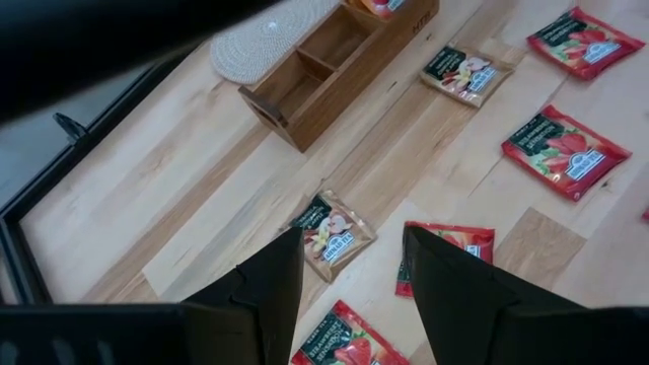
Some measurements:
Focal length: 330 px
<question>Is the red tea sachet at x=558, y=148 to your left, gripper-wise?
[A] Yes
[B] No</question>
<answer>B</answer>
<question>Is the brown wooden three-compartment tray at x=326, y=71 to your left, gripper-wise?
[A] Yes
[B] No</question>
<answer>A</answer>
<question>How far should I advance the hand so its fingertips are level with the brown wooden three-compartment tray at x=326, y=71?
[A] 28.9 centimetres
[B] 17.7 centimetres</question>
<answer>A</answer>
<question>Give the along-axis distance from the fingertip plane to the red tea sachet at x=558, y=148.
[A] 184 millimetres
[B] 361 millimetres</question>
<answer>A</answer>
